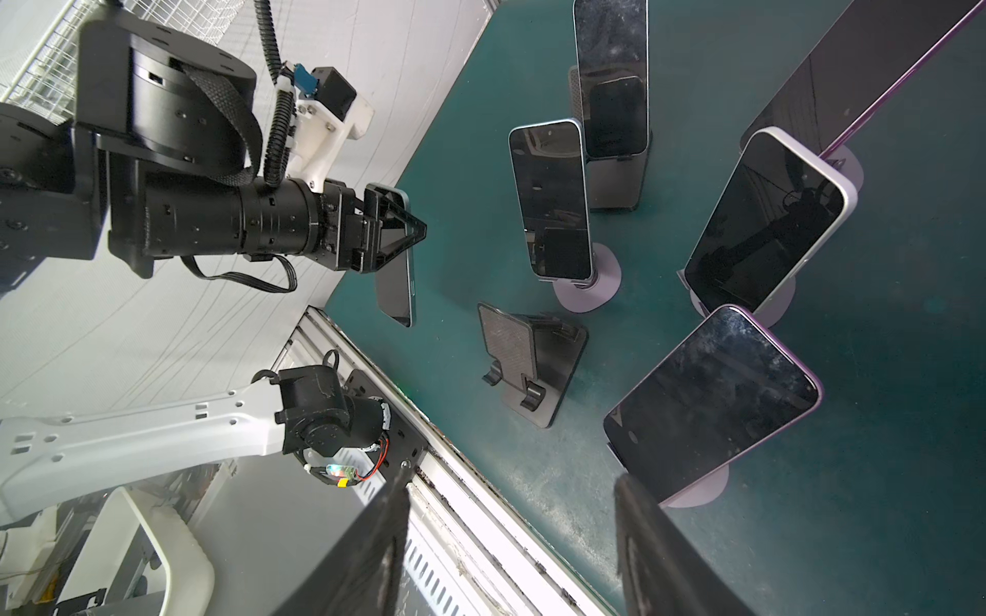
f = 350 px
Q1. What's the actual width across the white-edged phone at (785, 204)? Answer in a sentence.
A1. The real width of the white-edged phone at (785, 204) is roughly 70mm.

Q2. The black stand at (552, 351) or the white-edged phone at (785, 204), which one's closer? Answer in a sentence.
A2. Between the white-edged phone at (785, 204) and the black stand at (552, 351), the one that comes first in depth is the white-edged phone.

